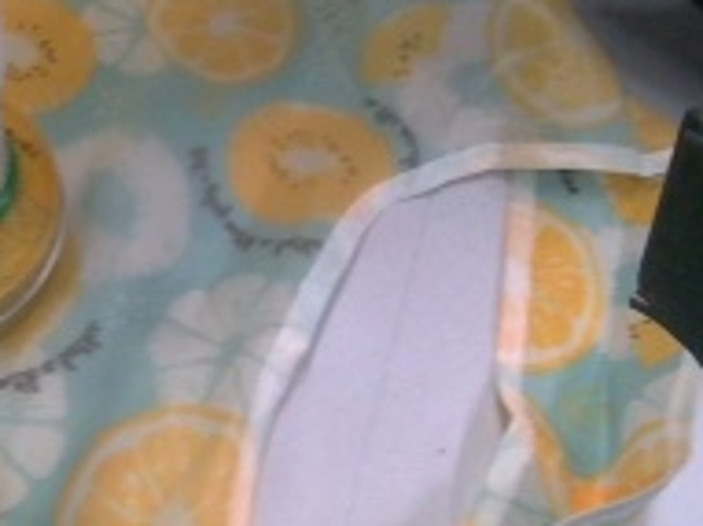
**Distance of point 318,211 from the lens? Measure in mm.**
224 mm or so.

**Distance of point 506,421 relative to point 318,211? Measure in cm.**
That's roughly 7.2 cm.

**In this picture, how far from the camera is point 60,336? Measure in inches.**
It's about 7.5 in away.

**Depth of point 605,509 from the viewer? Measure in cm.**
Looks like 20.8 cm.

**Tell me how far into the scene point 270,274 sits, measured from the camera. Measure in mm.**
Estimated at 212 mm.

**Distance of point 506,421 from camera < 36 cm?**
Yep.

